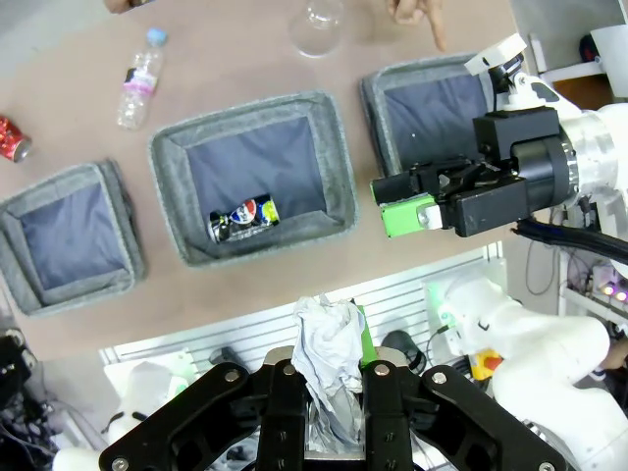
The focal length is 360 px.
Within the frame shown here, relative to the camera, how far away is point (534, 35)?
1.408 metres

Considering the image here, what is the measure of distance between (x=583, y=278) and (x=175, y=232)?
2.282 metres

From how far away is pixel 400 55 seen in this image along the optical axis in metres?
0.559

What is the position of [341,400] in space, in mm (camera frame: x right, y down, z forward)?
(7, 50, 104)

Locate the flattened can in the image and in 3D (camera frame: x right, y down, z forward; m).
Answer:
[243, 219], at (-0.114, -0.032, 0.541)

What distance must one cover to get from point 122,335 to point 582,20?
8.742 feet

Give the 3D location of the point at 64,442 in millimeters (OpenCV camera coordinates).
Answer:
(-1592, 1266, 1559)

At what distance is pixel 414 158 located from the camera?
600 millimetres

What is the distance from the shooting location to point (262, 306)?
628 millimetres

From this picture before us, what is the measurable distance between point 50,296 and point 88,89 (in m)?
0.399

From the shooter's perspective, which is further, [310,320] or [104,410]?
[104,410]

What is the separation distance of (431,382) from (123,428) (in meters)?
0.681

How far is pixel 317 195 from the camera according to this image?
0.592 meters

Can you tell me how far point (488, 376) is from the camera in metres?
0.819

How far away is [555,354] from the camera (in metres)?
0.475

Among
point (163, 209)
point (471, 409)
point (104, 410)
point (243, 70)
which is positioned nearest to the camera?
point (471, 409)

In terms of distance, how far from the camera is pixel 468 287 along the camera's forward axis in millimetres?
793

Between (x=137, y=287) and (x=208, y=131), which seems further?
(x=137, y=287)
